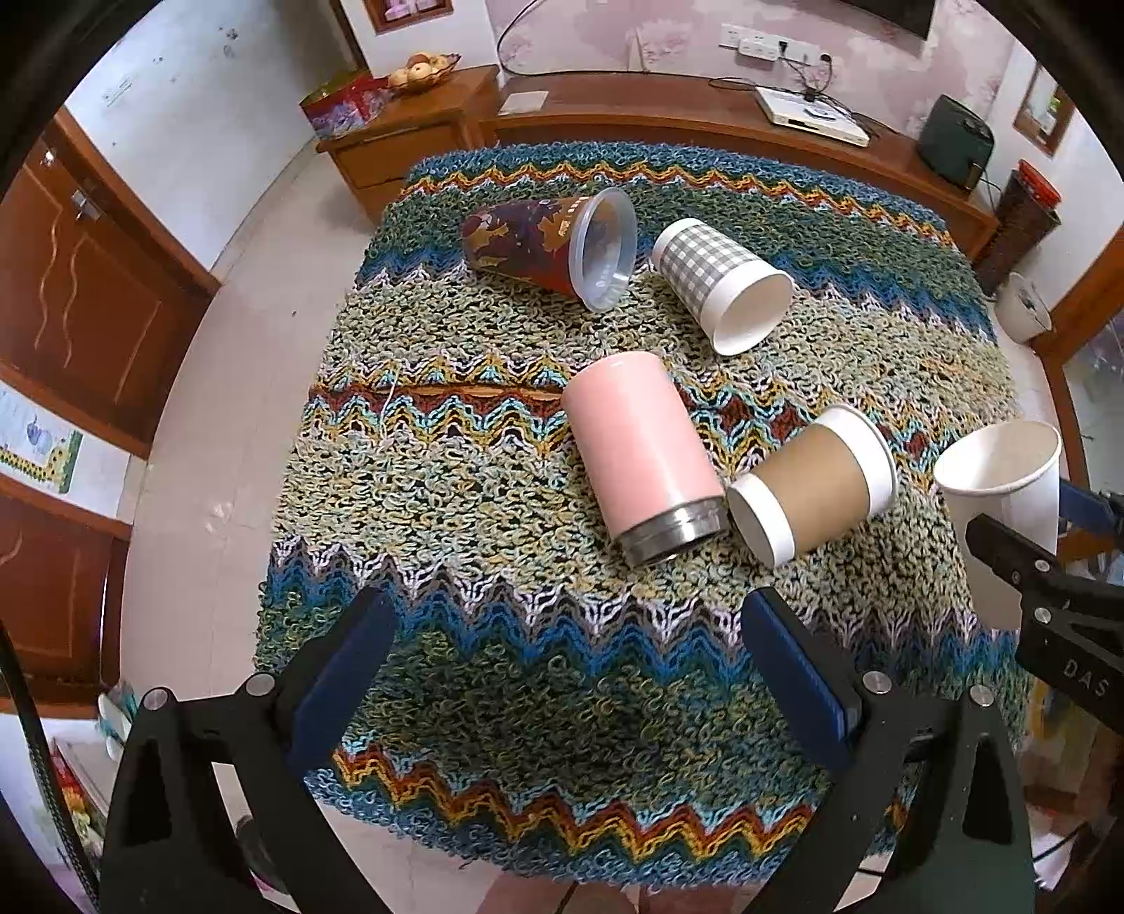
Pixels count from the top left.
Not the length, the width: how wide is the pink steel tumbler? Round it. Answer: about 6 centimeters
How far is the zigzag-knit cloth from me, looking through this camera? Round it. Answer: about 22 centimeters
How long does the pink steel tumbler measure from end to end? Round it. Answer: about 10 centimeters
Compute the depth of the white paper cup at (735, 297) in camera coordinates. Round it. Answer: about 22 centimeters
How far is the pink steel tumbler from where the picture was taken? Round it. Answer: about 19 centimeters
